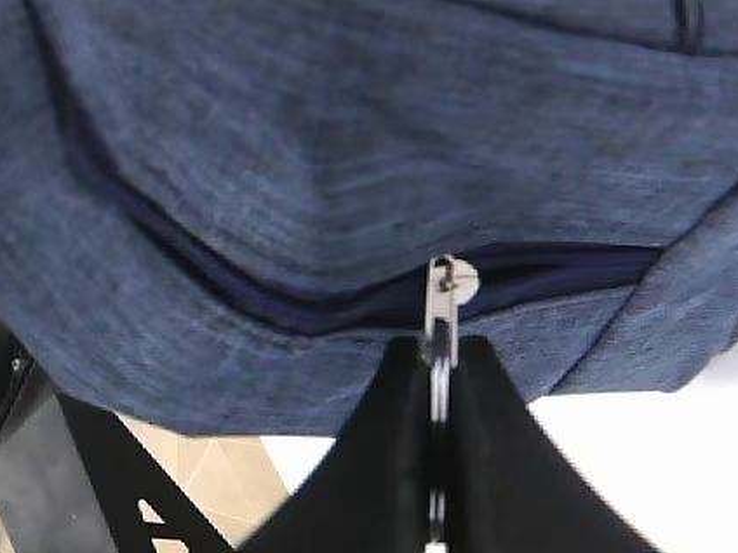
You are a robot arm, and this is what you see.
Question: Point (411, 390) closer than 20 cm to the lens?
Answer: Yes

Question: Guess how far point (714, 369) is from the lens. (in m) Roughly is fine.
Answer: Roughly 0.26 m

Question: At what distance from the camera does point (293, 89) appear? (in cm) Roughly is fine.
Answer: Roughly 10 cm

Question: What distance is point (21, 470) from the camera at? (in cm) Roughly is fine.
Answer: Roughly 54 cm

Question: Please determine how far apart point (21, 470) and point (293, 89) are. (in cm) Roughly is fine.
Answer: Roughly 51 cm

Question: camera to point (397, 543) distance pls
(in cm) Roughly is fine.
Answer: Roughly 7 cm

